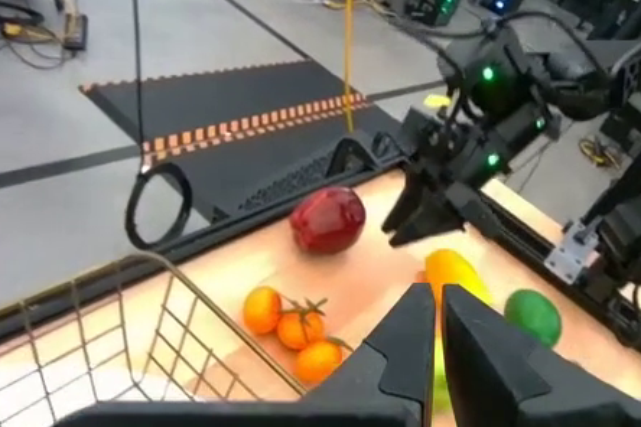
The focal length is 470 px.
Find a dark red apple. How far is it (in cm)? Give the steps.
Pixel: (328, 217)
Edges: (289, 220), (364, 220)
Apparent span = 364 - 289 = 75 px
Physical span ≈ 8.7 cm
Distance = focal length × physical span / apparent span = 470 × 8.7 / 75 = 54.5 cm
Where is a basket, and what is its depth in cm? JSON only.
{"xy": [139, 346], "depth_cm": 40.2}
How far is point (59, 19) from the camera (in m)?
2.254
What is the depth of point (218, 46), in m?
2.731
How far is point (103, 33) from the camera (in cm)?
236.6
